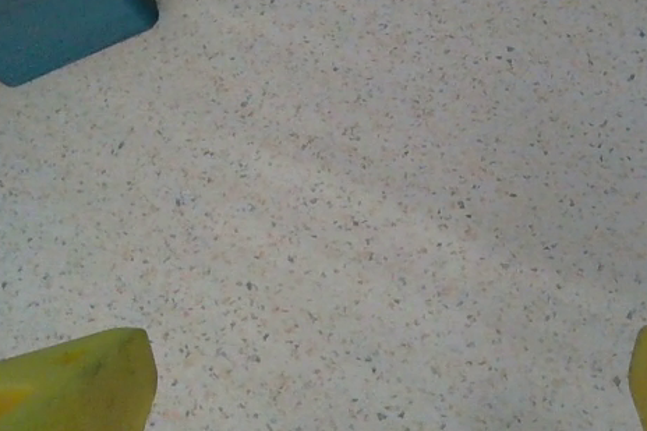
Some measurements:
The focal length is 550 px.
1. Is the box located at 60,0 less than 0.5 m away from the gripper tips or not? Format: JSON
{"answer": true}
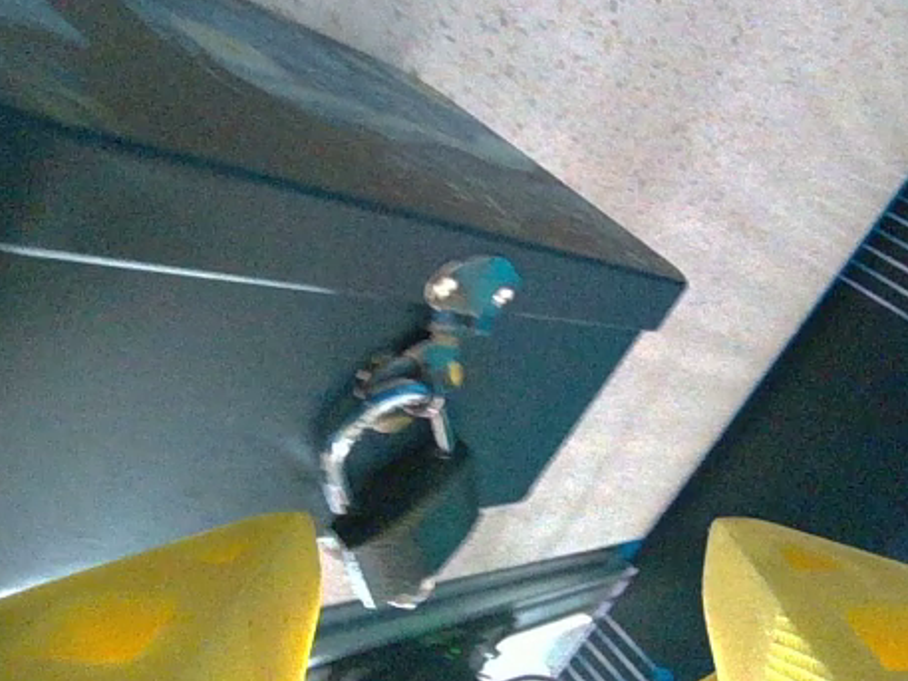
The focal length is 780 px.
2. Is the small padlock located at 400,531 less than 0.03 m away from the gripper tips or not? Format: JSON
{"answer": false}
